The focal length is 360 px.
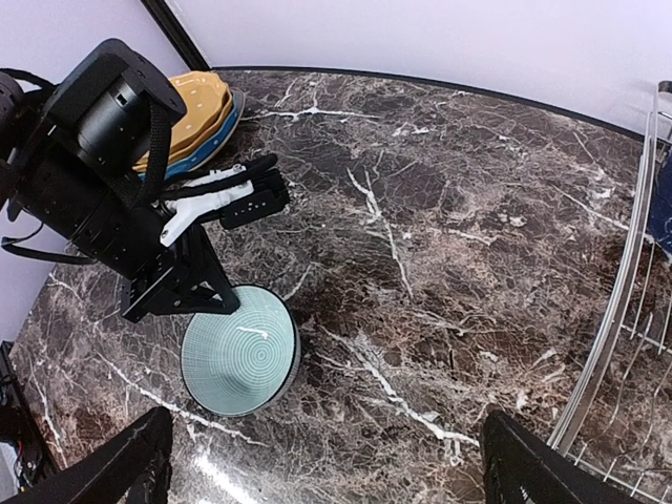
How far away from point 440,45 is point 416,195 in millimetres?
219

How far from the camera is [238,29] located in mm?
548

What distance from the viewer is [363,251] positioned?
0.348m

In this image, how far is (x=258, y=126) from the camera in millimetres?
496

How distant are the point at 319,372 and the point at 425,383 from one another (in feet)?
0.305

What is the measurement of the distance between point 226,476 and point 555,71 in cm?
56.1

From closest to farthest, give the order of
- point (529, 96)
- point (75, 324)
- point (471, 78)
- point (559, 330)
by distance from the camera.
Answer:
point (559, 330) → point (529, 96) → point (471, 78) → point (75, 324)

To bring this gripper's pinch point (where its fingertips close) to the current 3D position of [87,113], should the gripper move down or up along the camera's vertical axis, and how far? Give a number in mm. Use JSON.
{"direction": "up", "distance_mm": 128}

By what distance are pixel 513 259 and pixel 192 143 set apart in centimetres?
39.9

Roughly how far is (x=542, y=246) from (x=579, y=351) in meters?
0.101

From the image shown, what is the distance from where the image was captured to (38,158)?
159mm

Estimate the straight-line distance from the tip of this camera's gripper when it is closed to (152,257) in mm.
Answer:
190

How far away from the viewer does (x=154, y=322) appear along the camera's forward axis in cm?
39.2

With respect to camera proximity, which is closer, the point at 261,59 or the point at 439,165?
the point at 439,165

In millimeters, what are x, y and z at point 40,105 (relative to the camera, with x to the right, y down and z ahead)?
(-176, -91, 160)

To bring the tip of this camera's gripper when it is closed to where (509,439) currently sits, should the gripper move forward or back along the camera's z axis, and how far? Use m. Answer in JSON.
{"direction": "back", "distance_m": 0.017}

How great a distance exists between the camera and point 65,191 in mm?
178

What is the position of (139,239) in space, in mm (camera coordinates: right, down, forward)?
(-126, -9, 221)

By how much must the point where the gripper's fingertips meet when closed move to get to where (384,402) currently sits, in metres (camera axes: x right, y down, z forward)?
(0.048, 0.071, 0.183)

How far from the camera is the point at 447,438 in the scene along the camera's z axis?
24.6 centimetres

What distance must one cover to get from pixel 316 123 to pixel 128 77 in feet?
1.074

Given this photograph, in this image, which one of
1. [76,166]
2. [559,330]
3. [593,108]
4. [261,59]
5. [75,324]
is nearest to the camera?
[76,166]

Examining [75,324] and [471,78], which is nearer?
[471,78]

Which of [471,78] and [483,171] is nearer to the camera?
[483,171]

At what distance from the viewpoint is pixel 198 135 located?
0.435 m

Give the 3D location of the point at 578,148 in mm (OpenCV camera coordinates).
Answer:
(278, -115, 318)

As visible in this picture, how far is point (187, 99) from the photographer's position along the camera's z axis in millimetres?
494
